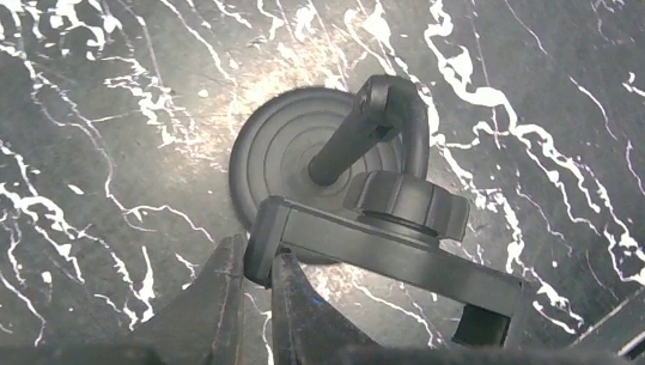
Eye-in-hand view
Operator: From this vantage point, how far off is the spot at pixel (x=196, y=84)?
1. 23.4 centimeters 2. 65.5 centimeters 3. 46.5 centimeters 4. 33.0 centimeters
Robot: 4
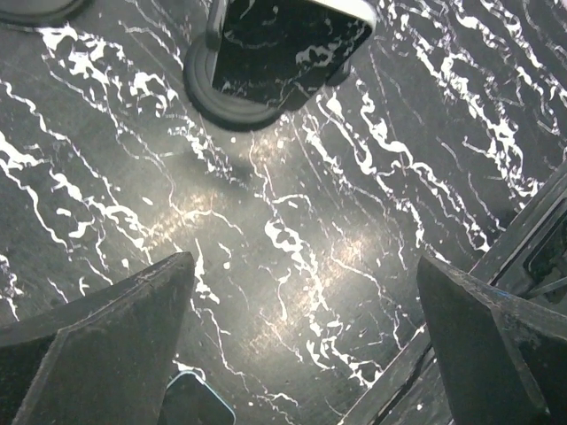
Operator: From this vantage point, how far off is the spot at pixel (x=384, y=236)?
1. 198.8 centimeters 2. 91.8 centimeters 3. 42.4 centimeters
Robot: 3
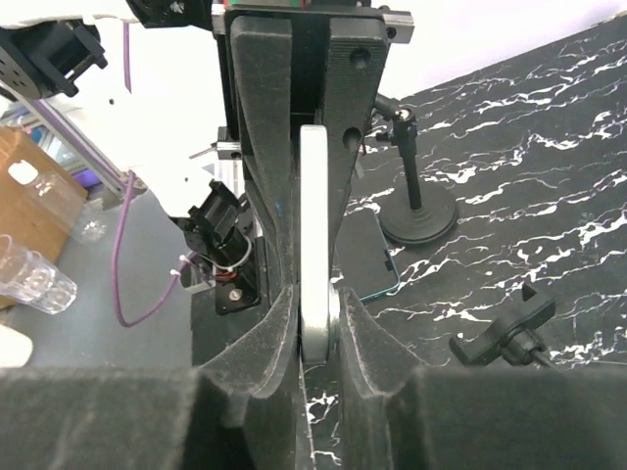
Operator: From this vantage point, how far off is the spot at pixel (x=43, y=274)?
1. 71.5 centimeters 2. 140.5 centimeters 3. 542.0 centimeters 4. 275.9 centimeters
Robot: 1
